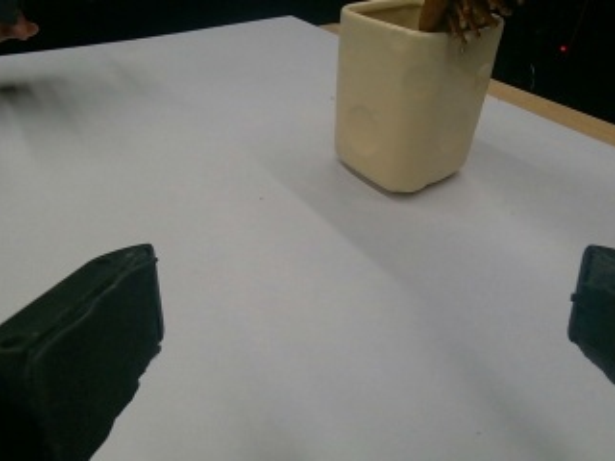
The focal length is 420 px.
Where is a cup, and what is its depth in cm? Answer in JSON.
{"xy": [414, 91], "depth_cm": 24.0}
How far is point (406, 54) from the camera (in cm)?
22.9
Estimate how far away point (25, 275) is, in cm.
22.8
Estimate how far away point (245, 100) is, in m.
0.413
